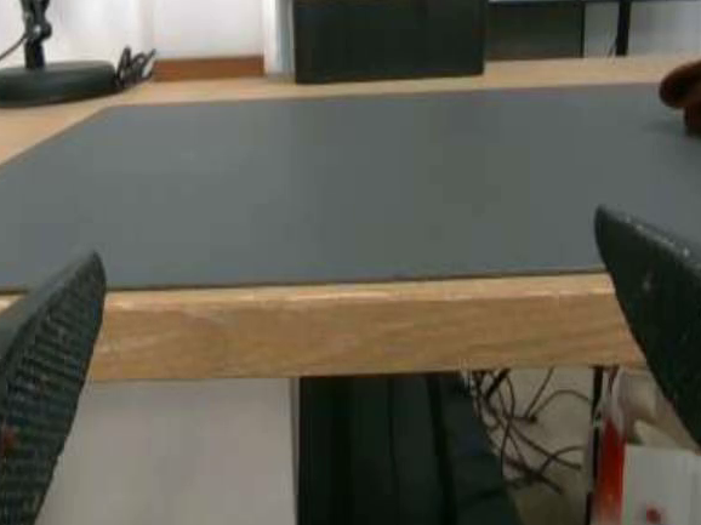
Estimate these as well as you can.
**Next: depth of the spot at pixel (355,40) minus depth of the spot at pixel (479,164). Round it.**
~13 inches

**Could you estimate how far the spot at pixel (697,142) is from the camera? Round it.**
~16 inches

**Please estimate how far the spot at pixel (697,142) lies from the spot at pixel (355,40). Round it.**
~16 inches

